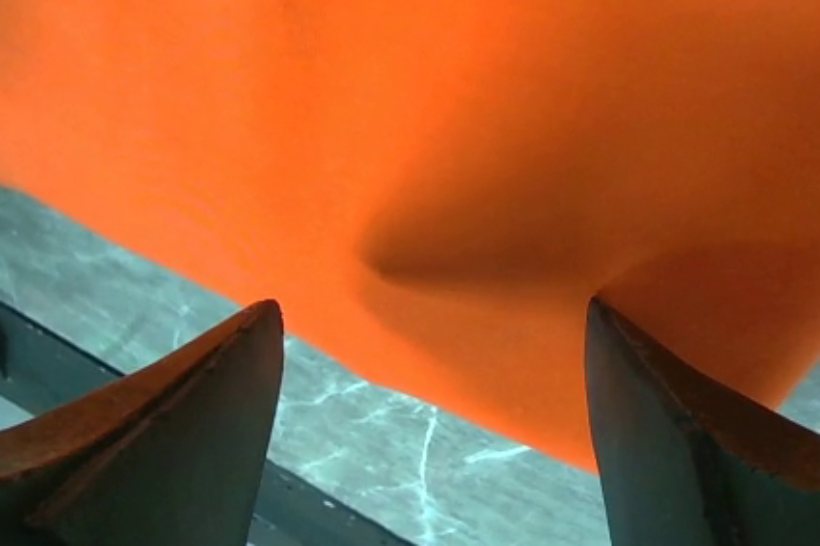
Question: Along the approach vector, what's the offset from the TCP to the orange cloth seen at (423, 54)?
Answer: 2.8 centimetres.

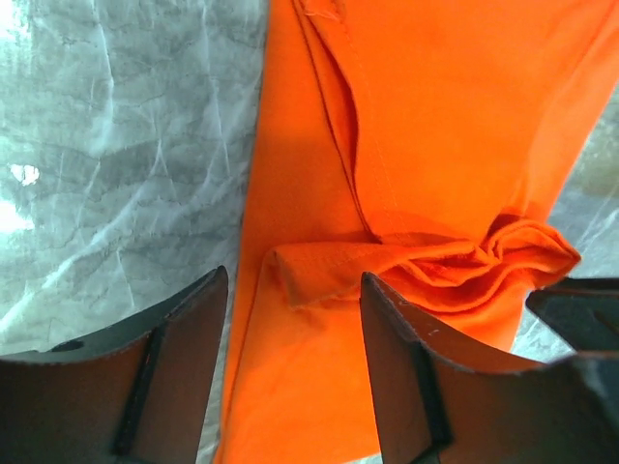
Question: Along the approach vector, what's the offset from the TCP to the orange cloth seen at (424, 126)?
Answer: 7.1 centimetres.

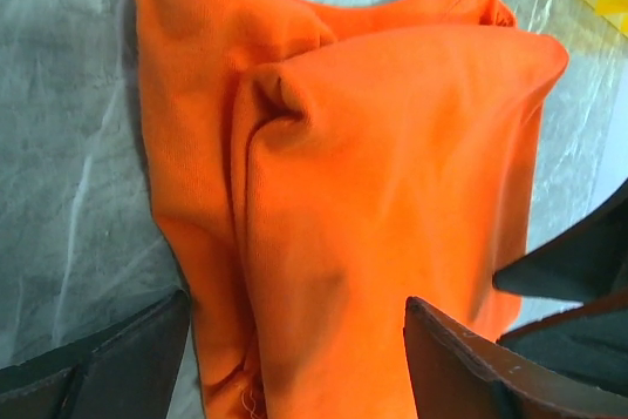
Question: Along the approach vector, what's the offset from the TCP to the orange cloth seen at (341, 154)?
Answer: 3.9 centimetres.

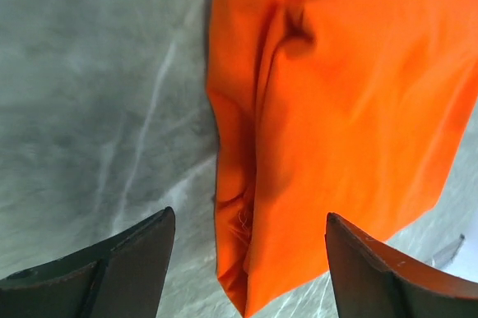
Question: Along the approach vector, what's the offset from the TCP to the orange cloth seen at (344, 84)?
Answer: 5.8 centimetres.

